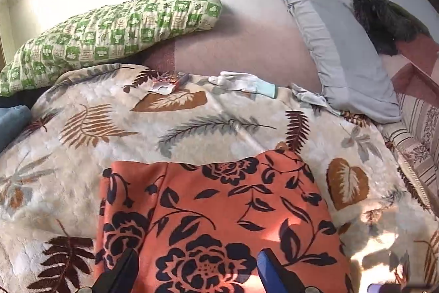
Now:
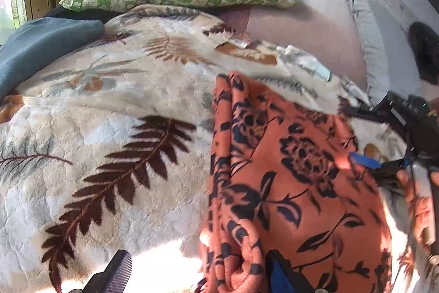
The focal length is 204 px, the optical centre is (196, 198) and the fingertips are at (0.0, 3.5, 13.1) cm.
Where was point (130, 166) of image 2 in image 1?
out of view
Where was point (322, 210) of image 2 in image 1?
out of view
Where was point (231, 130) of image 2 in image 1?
[103, 263]
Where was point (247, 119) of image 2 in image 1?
[115, 245]
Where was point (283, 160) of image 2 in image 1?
[158, 289]
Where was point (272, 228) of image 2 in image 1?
out of view
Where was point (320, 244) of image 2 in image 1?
out of view
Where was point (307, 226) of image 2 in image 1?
out of view
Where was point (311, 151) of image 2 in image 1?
[204, 258]
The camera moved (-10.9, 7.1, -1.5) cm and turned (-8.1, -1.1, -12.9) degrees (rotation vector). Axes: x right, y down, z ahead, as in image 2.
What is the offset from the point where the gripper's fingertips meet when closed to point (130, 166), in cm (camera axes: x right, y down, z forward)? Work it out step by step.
Same point in image 1: out of view, so can't triangulate
Depth by eye ≈ 17.7 cm
Right of the camera ≈ -6.0 cm
Down from the camera ≈ -2.9 cm
Offset = (right, down, depth) − fingertips = (-6.0, -2.9, 17.7) − (0.0, 3.5, 13.1) = (-6.0, -6.4, 4.6) cm
Between the fingers? no
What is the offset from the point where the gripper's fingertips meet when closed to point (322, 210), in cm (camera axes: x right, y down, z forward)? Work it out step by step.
Same point in image 1: out of view, so can't triangulate
Depth by eye ≈ 14.4 cm
Right of the camera ≈ 10.3 cm
Down from the camera ≈ 1.0 cm
Offset = (right, down, depth) − fingertips = (10.3, 1.0, 14.4) − (0.0, 3.5, 13.1) = (10.3, -2.5, 1.3) cm
Between the fingers? no
